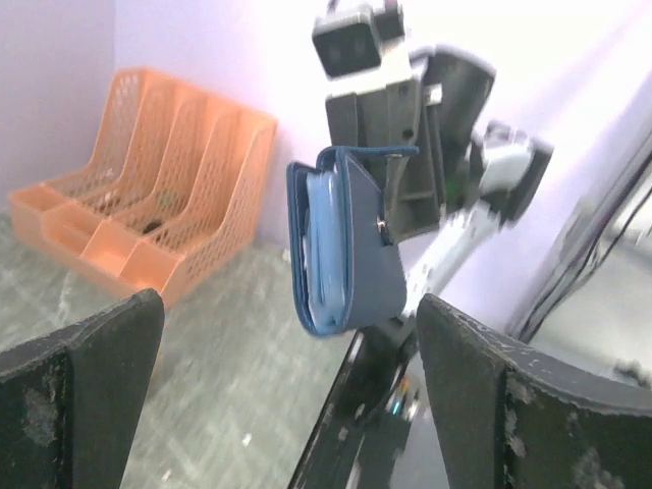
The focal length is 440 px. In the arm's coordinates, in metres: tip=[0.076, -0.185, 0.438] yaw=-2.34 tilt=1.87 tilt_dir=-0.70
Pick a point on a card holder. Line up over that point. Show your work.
Card holder: at (347, 270)
Where the gripper would land: below the picture
Gap right in the picture ≈ 0.024 m
Gap up in the picture ≈ 0.027 m
Picture right, in the arm's axes = (cos(yaw), sin(yaw)) = (cos(-2.34), sin(-2.34)) = (-0.696, -0.718)
Picture up, in the arm's axes = (-sin(yaw), cos(yaw)) = (0.718, -0.696)
Move = gap right · picture right + gap up · picture up = 0.024 · (-0.696, -0.718) + 0.027 · (0.718, -0.696) = (0.003, -0.036) m
Target = tip + move = (0.076, -0.185) + (0.003, -0.036) = (0.079, -0.221) m
Distance to move = √(0.003² + (-0.036)²) = 0.036 m
Lined up already (within 0.02 m)? 0.036 ≥ 0.02, so no
